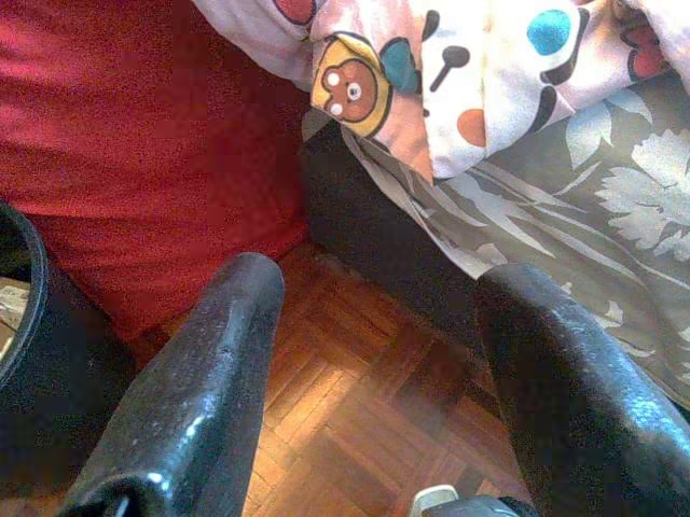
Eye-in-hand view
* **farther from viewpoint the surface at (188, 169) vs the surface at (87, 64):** surface at (188, 169)
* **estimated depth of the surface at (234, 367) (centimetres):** 6.4
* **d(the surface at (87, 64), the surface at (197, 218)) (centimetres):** 21.0
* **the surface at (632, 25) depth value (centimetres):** 25.8
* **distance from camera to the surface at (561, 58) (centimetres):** 26.5
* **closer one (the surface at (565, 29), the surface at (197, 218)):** surface at (565, 29)
